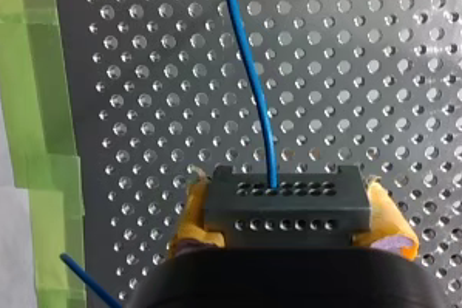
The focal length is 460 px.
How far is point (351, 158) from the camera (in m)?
0.329
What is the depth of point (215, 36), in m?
0.316
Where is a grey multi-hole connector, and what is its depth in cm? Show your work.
Location: (305, 214)
Opposite edges: (204, 206), (368, 206)
Span in the image = 368 - 204 = 164 px
Real span ~ 4.1 cm
Depth = focal length * real span / span in the image = 460 * 4.1 / 164 = 11.5 cm
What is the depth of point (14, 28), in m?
0.322
